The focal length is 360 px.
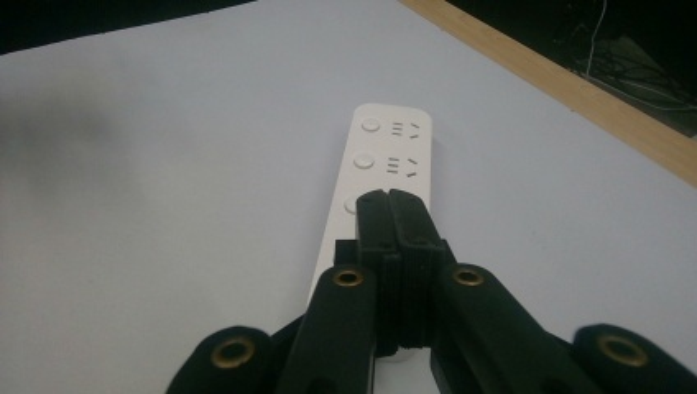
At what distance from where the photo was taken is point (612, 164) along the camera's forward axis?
32.8 cm

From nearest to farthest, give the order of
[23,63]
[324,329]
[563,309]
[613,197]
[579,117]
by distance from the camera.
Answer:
1. [324,329]
2. [563,309]
3. [613,197]
4. [579,117]
5. [23,63]

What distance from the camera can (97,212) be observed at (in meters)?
0.274

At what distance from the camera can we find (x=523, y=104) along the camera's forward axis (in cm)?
38.0

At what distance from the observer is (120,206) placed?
27.9cm

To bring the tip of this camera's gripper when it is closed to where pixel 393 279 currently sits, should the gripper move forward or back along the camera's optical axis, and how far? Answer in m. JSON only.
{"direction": "back", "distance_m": 0.034}

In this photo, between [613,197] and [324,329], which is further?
[613,197]

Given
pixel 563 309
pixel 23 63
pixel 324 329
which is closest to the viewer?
pixel 324 329

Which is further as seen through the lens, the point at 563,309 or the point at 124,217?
the point at 124,217

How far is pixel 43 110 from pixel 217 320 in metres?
0.296

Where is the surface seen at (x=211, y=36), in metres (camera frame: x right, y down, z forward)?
(-0.172, -0.202, 0.448)

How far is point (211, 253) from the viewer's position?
10.06 inches

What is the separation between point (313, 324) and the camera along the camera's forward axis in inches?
2.37

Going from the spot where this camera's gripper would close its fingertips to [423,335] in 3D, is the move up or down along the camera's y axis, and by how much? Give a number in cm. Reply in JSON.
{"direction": "down", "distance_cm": 2.5}

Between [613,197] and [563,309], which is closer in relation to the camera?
[563,309]

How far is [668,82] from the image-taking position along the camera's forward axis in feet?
5.333

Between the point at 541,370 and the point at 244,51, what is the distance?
0.454m

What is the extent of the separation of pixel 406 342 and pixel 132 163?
30.8 centimetres

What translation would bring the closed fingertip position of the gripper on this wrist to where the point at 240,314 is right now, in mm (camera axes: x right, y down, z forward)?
(-77, 69, 116)

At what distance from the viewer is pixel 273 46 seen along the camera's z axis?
438mm

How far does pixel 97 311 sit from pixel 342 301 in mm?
231

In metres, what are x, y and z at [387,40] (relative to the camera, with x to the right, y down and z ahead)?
(0.050, -0.201, 0.456)

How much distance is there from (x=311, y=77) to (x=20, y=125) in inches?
11.09

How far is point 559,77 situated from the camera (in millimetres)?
433

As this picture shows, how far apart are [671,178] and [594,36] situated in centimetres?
172.8

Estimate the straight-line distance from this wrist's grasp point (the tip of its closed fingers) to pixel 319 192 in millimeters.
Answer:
186

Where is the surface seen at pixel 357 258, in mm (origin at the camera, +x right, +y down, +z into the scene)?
(2, 15, 86)
